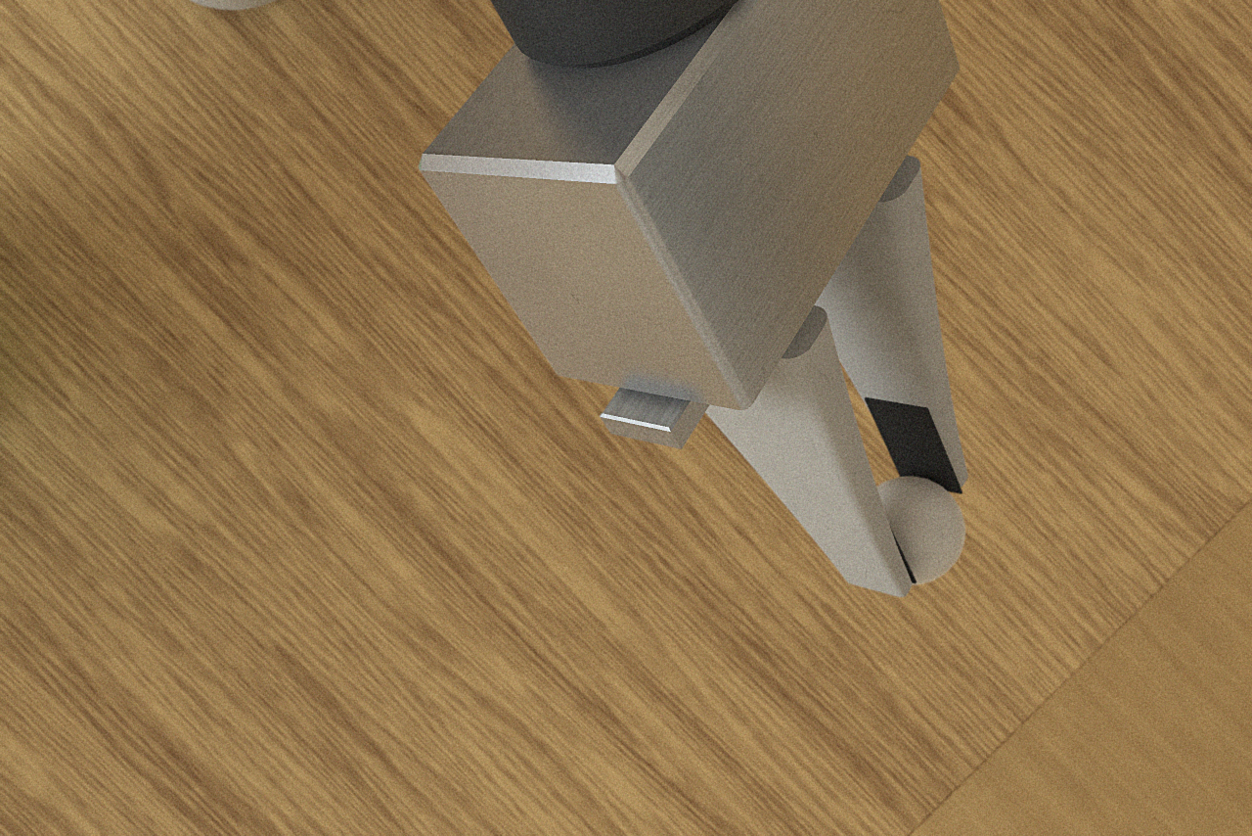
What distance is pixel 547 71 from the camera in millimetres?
229

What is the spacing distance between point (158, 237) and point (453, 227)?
14.2cm

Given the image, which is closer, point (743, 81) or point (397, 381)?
point (743, 81)

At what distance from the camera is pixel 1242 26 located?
66.2 cm

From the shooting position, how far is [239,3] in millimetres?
649

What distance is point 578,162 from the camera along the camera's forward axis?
0.206 meters

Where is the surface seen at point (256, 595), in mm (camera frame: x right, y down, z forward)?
(-178, 86, 667)

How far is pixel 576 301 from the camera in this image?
23.7cm

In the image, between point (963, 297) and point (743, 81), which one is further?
point (963, 297)

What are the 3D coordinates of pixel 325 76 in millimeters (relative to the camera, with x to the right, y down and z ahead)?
(-144, -164, 663)

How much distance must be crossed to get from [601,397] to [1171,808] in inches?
41.20

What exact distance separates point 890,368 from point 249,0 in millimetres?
449

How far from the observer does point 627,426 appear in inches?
9.90

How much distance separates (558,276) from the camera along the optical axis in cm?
23.3

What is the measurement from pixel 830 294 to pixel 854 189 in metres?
0.054

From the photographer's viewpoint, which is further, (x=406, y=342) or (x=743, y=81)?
(x=406, y=342)

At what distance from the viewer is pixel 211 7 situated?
65.8cm

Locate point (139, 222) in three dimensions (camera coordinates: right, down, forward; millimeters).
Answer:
(-234, -94, 664)

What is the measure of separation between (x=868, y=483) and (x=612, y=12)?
12.3cm

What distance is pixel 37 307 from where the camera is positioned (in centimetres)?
66.5

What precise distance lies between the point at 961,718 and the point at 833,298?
420 mm
